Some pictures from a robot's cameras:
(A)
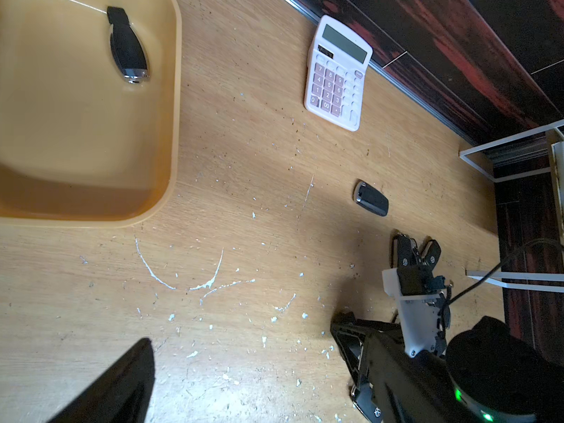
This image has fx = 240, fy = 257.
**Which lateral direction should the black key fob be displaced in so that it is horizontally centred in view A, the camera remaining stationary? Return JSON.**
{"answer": "left"}

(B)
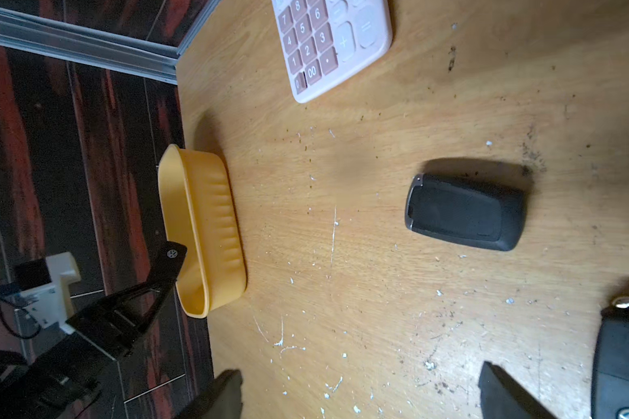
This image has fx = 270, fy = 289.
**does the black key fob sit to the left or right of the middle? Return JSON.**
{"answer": "right"}

